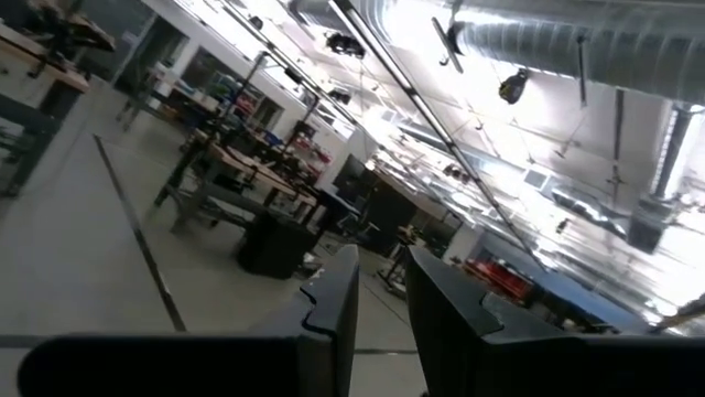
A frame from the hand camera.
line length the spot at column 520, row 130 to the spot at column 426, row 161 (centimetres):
158
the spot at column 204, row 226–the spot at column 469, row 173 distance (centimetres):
381
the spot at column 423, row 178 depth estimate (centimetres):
565
